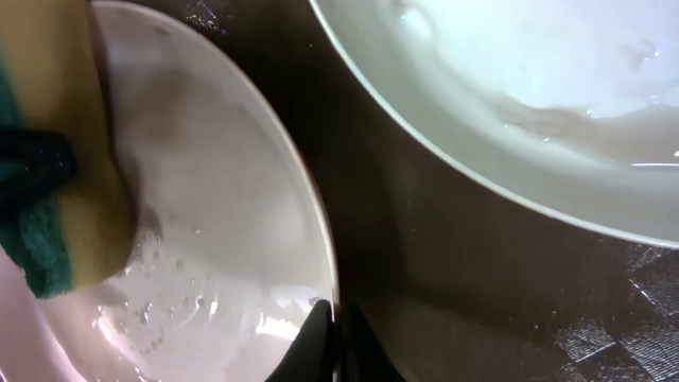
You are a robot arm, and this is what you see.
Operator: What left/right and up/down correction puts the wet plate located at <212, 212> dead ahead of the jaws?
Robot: 43 millimetres left; 14 millimetres up
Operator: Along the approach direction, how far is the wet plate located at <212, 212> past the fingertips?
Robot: 33 millimetres
